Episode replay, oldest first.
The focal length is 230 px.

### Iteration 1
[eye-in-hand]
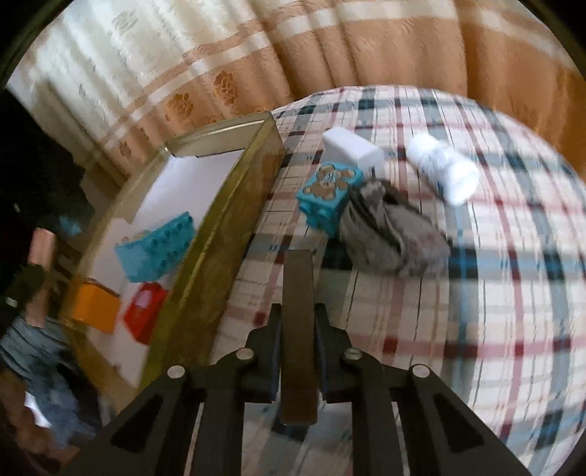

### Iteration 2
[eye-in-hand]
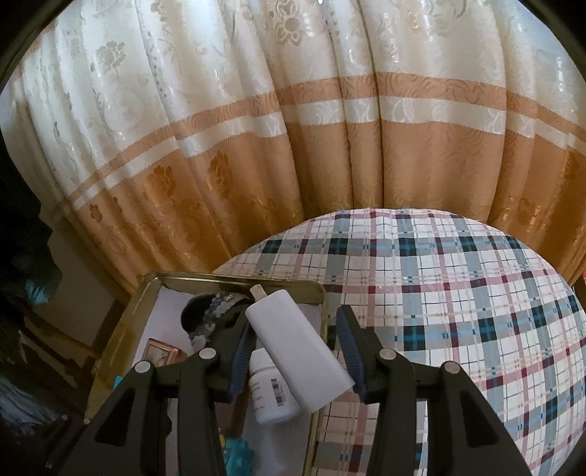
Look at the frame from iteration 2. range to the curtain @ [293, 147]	31.9 cm
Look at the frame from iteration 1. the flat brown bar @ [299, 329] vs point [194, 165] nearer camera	The flat brown bar @ [299, 329]
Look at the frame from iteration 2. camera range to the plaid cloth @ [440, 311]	17.7 cm
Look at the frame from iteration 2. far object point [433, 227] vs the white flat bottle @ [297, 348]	Point [433, 227]
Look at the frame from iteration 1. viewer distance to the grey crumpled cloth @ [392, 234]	10.4 cm
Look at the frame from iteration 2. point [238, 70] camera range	22.8 cm
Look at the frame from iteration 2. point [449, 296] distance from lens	18.4 cm
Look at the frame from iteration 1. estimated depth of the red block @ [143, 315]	12.2 cm
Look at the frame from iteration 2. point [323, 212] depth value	37.9 cm
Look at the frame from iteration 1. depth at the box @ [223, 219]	14.5 cm
